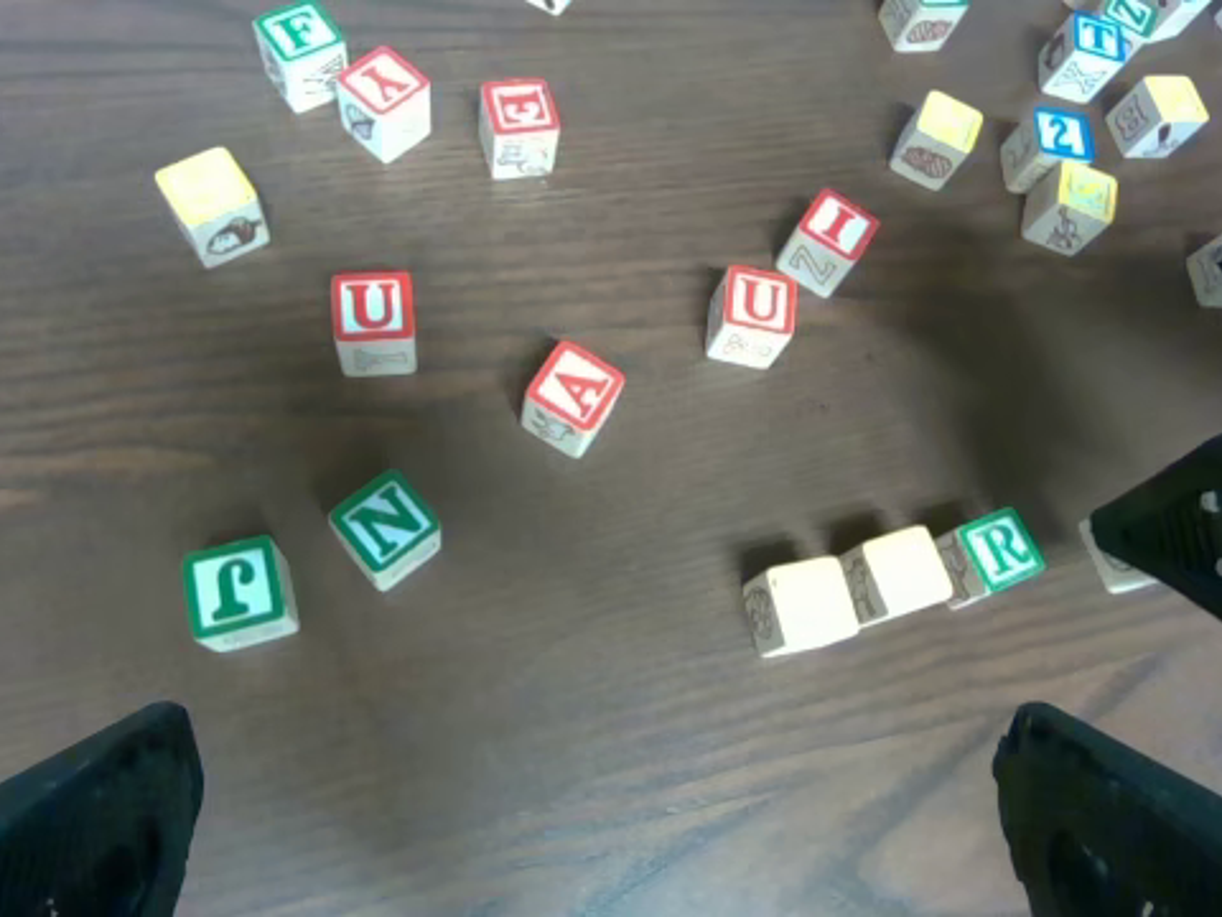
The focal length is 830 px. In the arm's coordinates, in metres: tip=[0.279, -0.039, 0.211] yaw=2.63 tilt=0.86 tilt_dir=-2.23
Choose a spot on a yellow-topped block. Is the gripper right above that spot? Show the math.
Yellow-topped block: at (204, 182)
Spot straight below the gripper: (486, 786)
Error right in the image ≈ -0.124 m
Error up in the image ≈ 0.219 m
Image right, in the arm's axes = (cos(yaw), sin(yaw)) = (cos(2.63), sin(2.63)) = (-0.872, 0.490)
Image up, in the arm's axes = (-sin(yaw), cos(yaw)) = (-0.490, -0.872)
Move = error right · image right + error up · image up = -0.124 · (-0.872, 0.490) + 0.219 · (-0.490, -0.872) = (0.001, -0.252) m
Goal = tip + move = (0.279, -0.039) + (0.001, -0.252) = (0.280, -0.291) m
Distance to move = √(0.001² + (-0.252)²) = 0.252 m
Lined up (within 0.02 m)? 0.252 ≥ 0.02, so no
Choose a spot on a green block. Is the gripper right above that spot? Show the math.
Green block: at (385, 520)
Spot straight below the gripper: (486, 786)
Error right in the image ≈ -0.041 m
Error up in the image ≈ 0.086 m
Image right, in the arm's axes = (cos(yaw), sin(yaw)) = (cos(2.63), sin(2.63)) = (-0.872, 0.490)
Image up, in the arm's axes = (-sin(yaw), cos(yaw)) = (-0.490, -0.872)
Move = error right · image right + error up · image up = -0.041 · (-0.872, 0.490) + 0.086 · (-0.490, -0.872) = (-0.006, -0.095) m
Goal = tip + move = (0.279, -0.039) + (-0.006, -0.095) = (0.273, -0.134) m
Distance to move = √((-0.006)² + (-0.095)²) = 0.095 m
Lined up (within 0.02 m)? 0.095 ≥ 0.02, so no
